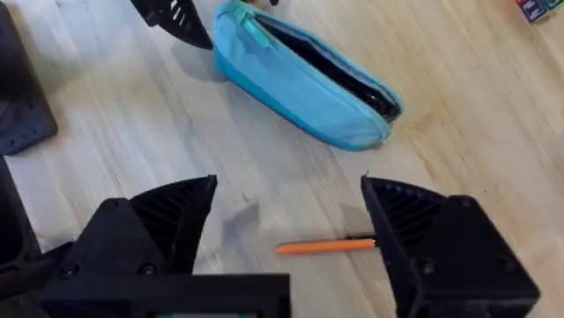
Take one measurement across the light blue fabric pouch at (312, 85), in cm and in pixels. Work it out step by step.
Real size: about 23.1 cm
Edges: (215, 20), (387, 135)
Size in the image = sqrt((387 - 215)^2 + (135 - 20)^2) = 207 px
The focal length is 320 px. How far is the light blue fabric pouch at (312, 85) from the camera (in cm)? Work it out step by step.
Depth = focal length * real size / size in the image = 320 * 23.1 / 207 = 35.7 cm
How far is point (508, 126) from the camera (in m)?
0.405
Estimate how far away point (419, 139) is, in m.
0.402
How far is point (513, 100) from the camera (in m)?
0.411
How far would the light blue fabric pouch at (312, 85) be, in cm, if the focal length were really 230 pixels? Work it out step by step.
Depth = focal length * real size / size in the image = 230 * 23.1 / 207 = 25.7 cm
